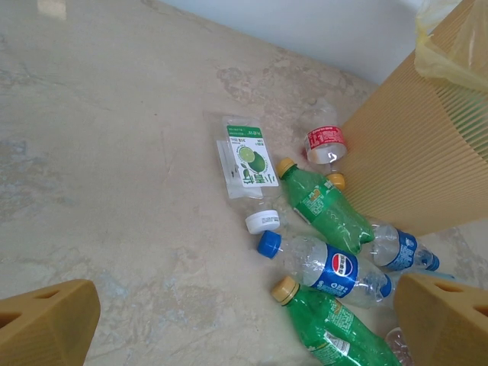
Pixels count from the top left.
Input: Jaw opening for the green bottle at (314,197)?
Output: The green bottle at (314,197) measures 60 mm across.
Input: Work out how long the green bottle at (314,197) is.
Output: End to end, the green bottle at (314,197) spans about 152 mm.
